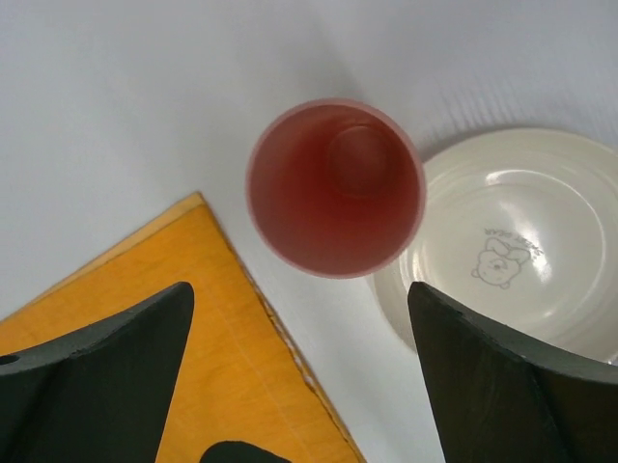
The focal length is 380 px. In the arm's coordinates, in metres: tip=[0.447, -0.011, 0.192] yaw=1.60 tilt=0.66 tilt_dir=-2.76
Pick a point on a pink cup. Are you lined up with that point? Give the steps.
Pink cup: at (335, 178)
Spot straight below the gripper: (343, 226)
Error right in the image ≈ -0.017 m
Error up in the image ≈ 0.024 m
Image right, in the arm's axes = (cos(yaw), sin(yaw)) = (cos(1.60), sin(1.60)) = (-0.029, 1.000)
Image up, in the arm's axes = (-sin(yaw), cos(yaw)) = (-1.000, -0.029)
Move = error right · image right + error up · image up = -0.017 · (-0.029, 1.000) + 0.024 · (-1.000, -0.029) = (-0.024, -0.018) m
New position = tip + move = (0.447, -0.011) + (-0.024, -0.018) = (0.423, -0.029) m
Distance to move = √((-0.024)² + (-0.018)²) = 0.030 m
Lined up (within 0.02 m)? 0.030 ≥ 0.02, so no
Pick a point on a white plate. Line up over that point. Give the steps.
White plate: at (516, 238)
Spot straight below the gripper: (343, 226)
Error right in the image ≈ 0.122 m
Error up in the image ≈ -0.016 m
Image right, in the arm's axes = (cos(yaw), sin(yaw)) = (cos(1.60), sin(1.60)) = (-0.029, 1.000)
Image up, in the arm's axes = (-sin(yaw), cos(yaw)) = (-1.000, -0.029)
Move = error right · image right + error up · image up = 0.122 · (-0.029, 1.000) + (-0.016) · (-1.000, -0.029) = (0.012, 0.122) m
New position = tip + move = (0.447, -0.011) + (0.012, 0.122) = (0.459, 0.111) m
Distance to move = √(0.012² + 0.122²) = 0.123 m
Already lined up (within 0.02 m)? 0.123 ≥ 0.02, so no
